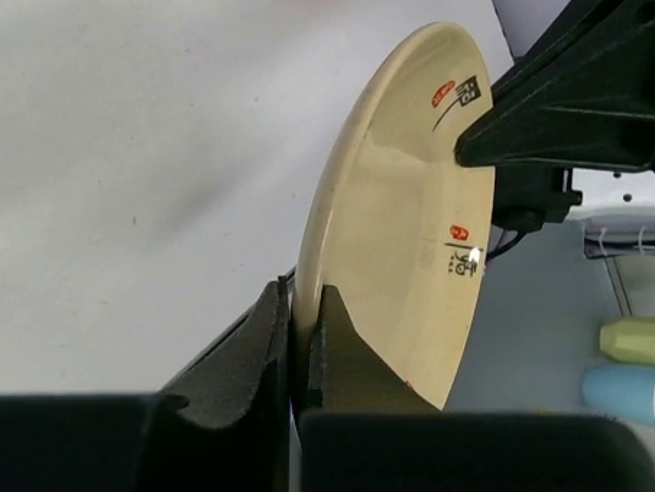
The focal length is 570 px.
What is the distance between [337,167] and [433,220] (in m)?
0.114

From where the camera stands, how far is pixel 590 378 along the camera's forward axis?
0.832m

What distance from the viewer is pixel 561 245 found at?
2.631 feet

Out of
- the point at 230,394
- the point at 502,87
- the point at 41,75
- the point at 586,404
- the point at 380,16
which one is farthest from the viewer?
the point at 586,404

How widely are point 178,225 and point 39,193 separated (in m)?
0.098

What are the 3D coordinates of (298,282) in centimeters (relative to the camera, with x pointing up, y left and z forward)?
(-0.8, 0.6, 12.0)

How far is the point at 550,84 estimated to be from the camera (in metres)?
0.204

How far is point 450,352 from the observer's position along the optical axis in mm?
238

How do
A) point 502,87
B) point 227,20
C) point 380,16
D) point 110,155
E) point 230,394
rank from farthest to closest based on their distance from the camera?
point 380,16 → point 227,20 → point 110,155 → point 502,87 → point 230,394

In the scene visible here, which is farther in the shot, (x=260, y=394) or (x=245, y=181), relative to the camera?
(x=245, y=181)

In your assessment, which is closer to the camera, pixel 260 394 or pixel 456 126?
pixel 260 394

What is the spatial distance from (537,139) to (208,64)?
297mm

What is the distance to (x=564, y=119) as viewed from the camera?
21.7cm

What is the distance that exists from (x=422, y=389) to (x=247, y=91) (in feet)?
1.035

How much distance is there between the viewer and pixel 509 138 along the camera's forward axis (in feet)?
0.714

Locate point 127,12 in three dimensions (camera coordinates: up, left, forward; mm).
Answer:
(167, 142, 397)

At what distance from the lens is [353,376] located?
86mm

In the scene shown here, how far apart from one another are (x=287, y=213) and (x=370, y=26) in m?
0.219

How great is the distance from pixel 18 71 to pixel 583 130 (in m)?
0.329

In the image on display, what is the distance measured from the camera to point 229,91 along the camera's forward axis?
451 mm

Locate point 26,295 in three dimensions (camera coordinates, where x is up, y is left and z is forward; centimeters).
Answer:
(-3.1, 18.8, 35.3)

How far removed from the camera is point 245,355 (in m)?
0.096

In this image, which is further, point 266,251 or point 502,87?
point 266,251
